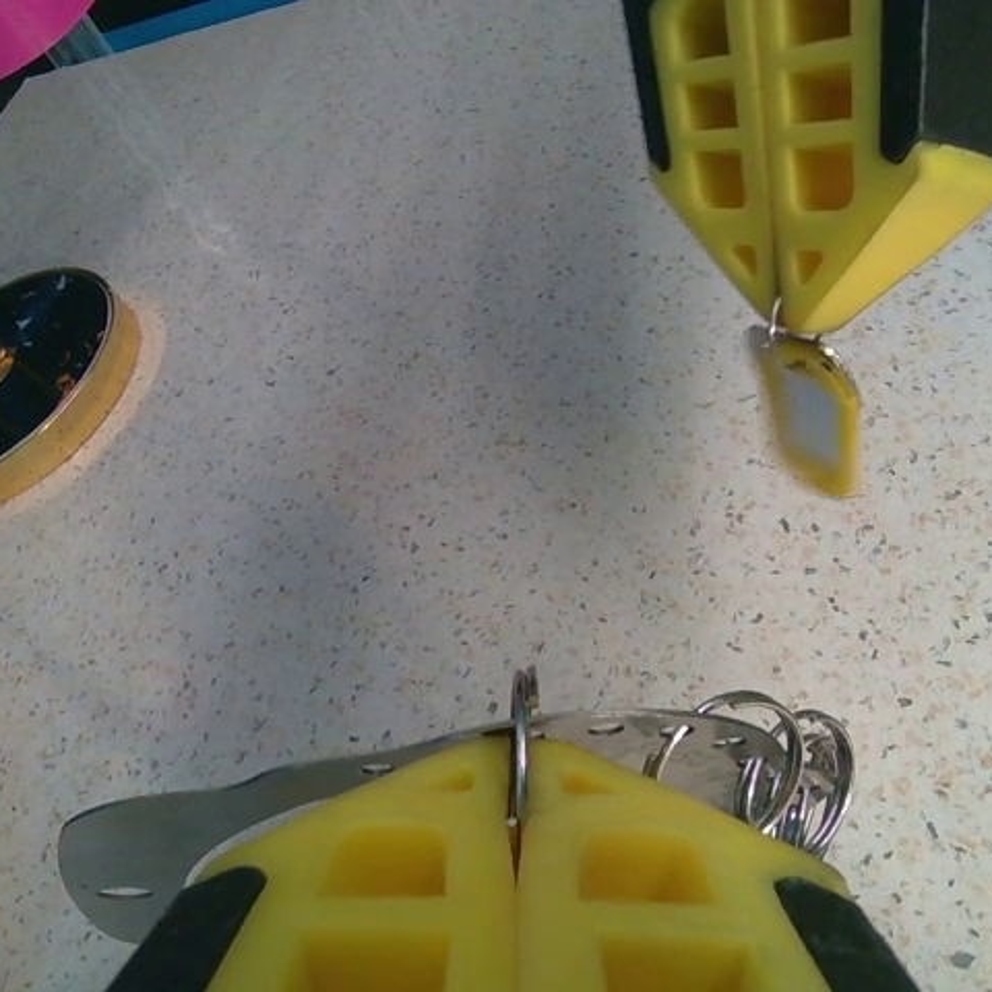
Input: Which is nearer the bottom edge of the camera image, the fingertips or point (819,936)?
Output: point (819,936)
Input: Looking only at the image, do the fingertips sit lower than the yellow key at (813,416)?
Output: yes
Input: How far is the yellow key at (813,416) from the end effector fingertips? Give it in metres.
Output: 0.09 metres
